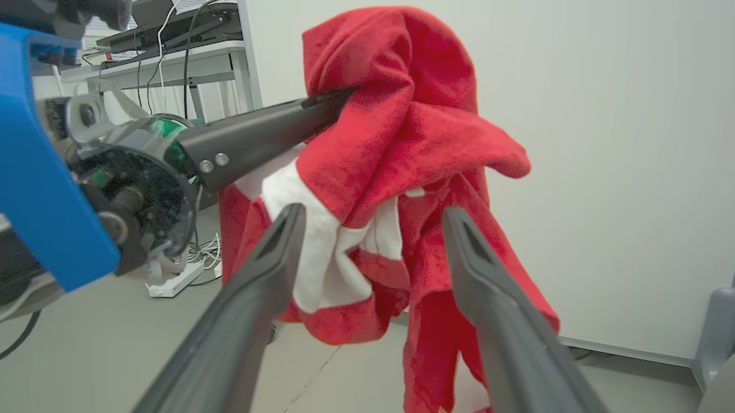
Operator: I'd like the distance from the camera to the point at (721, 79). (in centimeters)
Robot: About 47.1 cm from the camera.
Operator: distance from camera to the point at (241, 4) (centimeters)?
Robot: 80.4 cm.
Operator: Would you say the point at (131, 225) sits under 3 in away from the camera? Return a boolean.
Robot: False
